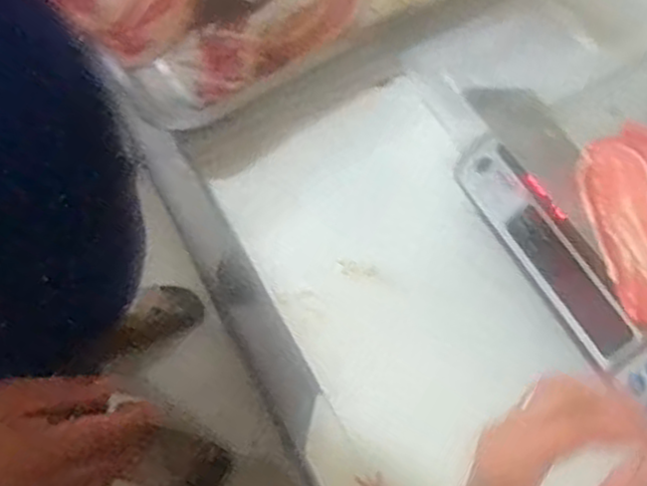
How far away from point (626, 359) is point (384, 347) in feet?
0.626

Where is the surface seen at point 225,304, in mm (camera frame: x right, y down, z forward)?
(-197, 126, 1664)

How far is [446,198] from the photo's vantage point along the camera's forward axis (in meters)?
0.678

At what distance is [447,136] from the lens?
0.695 metres

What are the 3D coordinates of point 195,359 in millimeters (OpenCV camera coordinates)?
(-262, 243, 1706)

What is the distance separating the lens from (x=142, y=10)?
768 mm

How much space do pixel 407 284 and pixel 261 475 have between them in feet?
3.414

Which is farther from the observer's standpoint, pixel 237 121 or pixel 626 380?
pixel 237 121

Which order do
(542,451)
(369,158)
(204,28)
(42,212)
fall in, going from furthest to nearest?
(42,212)
(204,28)
(369,158)
(542,451)

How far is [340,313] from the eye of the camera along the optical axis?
646 millimetres

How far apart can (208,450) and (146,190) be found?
0.511 meters

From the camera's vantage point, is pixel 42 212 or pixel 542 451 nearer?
pixel 542 451

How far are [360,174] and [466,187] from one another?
10.2cm

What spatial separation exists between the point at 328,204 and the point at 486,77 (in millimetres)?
179

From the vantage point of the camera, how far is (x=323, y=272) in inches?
25.86

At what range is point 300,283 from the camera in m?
0.651

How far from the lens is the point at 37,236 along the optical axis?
871mm

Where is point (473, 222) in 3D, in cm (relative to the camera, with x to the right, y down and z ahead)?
(13.1, -1.8, 66.8)

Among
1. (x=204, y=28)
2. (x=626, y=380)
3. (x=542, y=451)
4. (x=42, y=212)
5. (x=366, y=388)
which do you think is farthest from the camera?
(x=42, y=212)

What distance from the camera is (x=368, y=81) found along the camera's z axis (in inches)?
28.91

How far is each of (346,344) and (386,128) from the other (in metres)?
0.205

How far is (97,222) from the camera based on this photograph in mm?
927

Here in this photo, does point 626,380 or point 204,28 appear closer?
point 626,380
